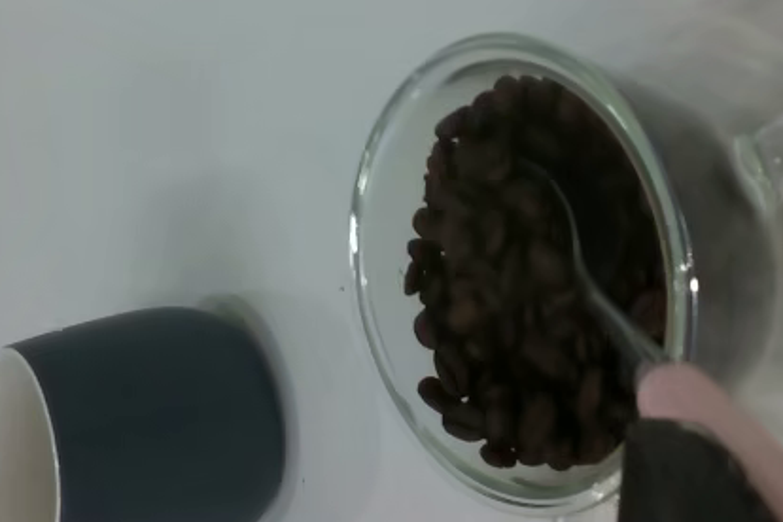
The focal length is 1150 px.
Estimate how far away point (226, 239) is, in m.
0.447
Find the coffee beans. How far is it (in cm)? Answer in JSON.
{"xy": [513, 313], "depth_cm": 22.4}
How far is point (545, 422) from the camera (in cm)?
21.3
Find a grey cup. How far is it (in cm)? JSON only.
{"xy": [142, 434], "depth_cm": 38.3}
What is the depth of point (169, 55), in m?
0.477
